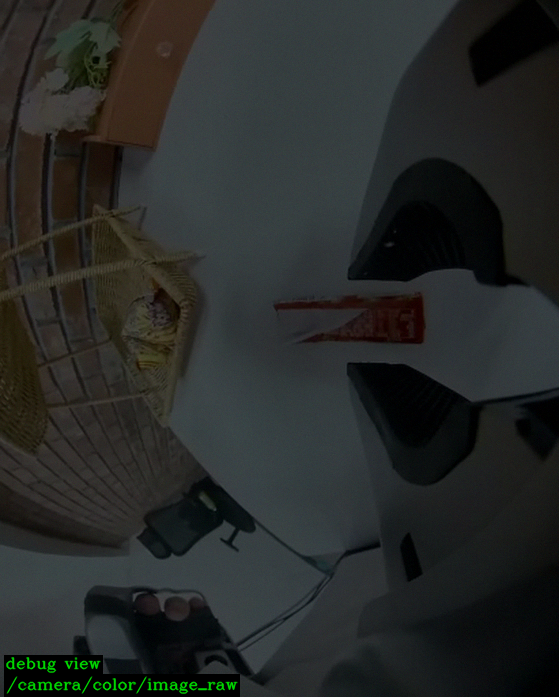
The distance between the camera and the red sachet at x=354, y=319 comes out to 11.5 centimeters.
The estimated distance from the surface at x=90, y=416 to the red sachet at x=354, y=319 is 70.1 centimeters.
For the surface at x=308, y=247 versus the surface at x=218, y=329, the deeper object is the surface at x=218, y=329.
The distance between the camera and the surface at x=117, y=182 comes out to 22.1 centimeters.
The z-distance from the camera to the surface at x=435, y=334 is 10.4 centimeters.
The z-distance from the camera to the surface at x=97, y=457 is 54.3 centimeters.
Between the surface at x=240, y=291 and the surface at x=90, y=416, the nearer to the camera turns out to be the surface at x=240, y=291.
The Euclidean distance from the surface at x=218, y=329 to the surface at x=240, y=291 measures 5.3 centimeters.
